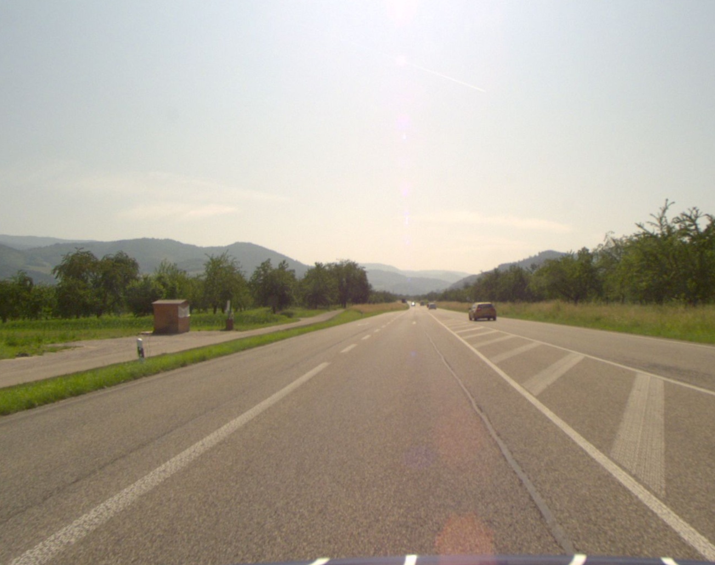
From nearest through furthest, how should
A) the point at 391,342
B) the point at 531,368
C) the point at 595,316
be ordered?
the point at 531,368 < the point at 391,342 < the point at 595,316

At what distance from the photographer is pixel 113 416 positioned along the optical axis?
28.0 ft

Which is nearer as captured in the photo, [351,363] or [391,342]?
[351,363]

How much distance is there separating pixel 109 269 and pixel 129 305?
7921 millimetres

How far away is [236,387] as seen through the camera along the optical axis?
35.3 ft

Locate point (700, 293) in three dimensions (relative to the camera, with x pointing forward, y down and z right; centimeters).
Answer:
(2956, 69, 2201)

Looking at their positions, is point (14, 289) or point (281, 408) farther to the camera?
point (14, 289)

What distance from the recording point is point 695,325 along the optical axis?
62.7 ft

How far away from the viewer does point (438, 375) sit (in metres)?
10.9

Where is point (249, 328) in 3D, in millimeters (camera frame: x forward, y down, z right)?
(43211, 3951, -8750)

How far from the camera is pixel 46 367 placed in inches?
801

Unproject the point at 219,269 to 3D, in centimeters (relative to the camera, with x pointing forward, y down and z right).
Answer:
(7475, -168, -1918)

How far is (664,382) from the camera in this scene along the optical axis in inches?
347

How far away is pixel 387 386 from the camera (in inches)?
388

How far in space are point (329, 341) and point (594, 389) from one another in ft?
49.5

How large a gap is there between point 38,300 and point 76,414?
75026mm

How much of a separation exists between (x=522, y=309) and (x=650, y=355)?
1519 inches

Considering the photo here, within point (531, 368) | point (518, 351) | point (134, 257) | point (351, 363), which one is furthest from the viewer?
point (134, 257)

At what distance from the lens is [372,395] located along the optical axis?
29.5ft

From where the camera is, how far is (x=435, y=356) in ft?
48.0

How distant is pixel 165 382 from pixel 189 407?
12.8ft

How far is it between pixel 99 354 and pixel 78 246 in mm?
64713

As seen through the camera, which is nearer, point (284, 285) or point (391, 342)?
point (391, 342)
